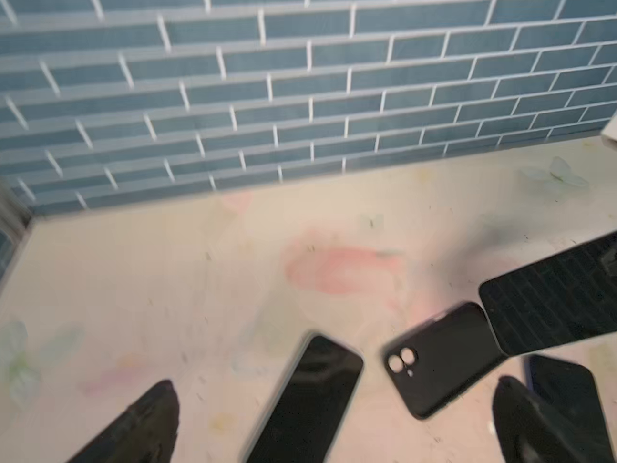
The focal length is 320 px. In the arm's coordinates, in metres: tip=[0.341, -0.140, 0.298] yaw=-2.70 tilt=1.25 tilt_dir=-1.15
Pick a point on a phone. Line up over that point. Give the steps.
Phone: at (299, 431)
Spot straight below the gripper: below the image
Error right in the image ~ -0.016 m
Error up in the image ~ 0.048 m
Image right, in the arm's axes = (cos(yaw), sin(yaw)) = (cos(-2.70), sin(-2.70)) = (-0.904, -0.427)
Image up, in the arm's axes = (-sin(yaw), cos(yaw)) = (0.427, -0.904)
Move = error right * image right + error up * image up = -0.016 * (-0.904, -0.427) + 0.048 * (0.427, -0.904) = (0.035, -0.037) m
New position = tip + move = (0.341, -0.140) + (0.035, -0.037) = (0.376, -0.177) m
Distance to move = sqrt(0.035**2 + (-0.037)**2) = 0.051 m
Lined up already (within 0.02 m)? 0.051 >= 0.02, so no
